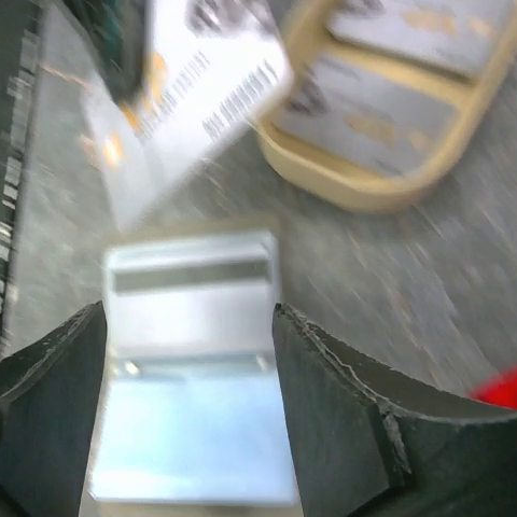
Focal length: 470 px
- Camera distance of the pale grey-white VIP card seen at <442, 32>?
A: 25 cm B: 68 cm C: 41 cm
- A
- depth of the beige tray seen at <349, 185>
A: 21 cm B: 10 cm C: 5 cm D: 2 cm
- A
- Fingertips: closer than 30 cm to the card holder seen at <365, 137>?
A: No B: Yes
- B
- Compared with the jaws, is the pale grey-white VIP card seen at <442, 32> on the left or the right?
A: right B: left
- A
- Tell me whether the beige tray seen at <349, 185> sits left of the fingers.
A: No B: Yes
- A
